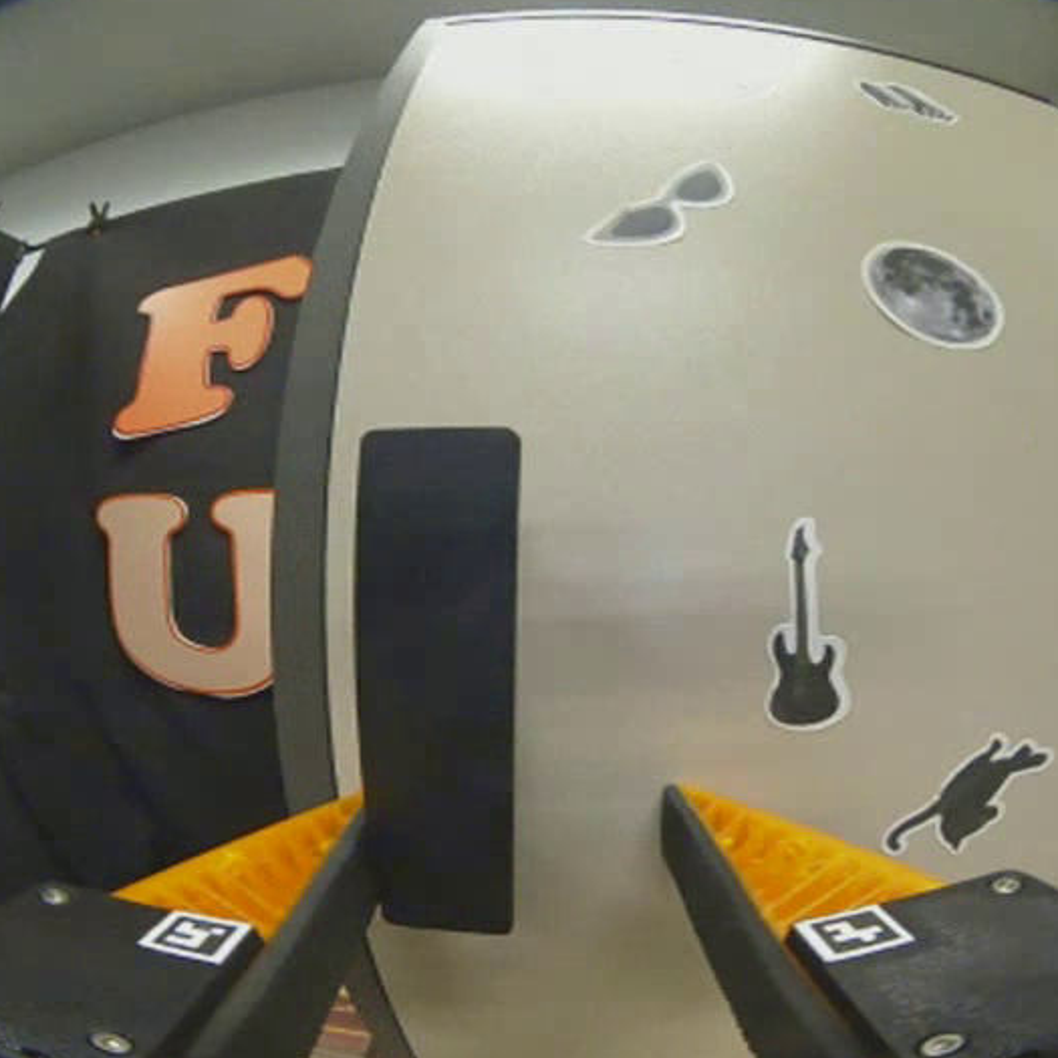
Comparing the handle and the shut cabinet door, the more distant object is the shut cabinet door.
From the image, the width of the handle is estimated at 3.0 centimeters.
